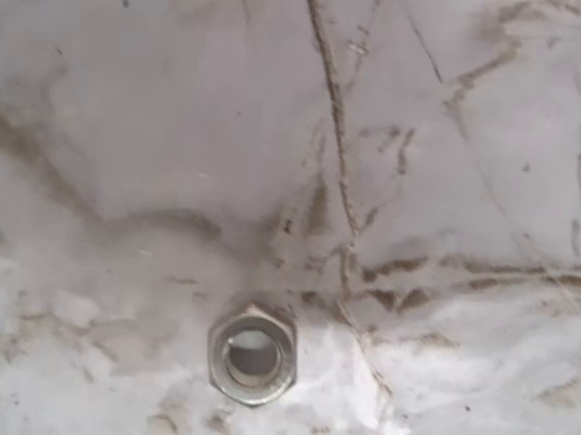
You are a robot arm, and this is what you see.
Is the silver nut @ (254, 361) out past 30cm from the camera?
nope
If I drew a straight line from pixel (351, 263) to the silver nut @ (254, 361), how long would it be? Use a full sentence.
The silver nut @ (254, 361) lies at a distance from pixel (351, 263) of about 3.4cm.
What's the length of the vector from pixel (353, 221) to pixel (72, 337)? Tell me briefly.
As the crow flies, pixel (353, 221) to pixel (72, 337) is 7.8cm.
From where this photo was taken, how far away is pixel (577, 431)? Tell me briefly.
The depth at pixel (577, 431) is 15.6cm.
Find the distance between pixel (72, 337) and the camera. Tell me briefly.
Along the camera's viewing axis, pixel (72, 337) is 15.4cm out.
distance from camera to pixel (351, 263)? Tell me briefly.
From the lens, pixel (351, 263) is about 15.4cm away.
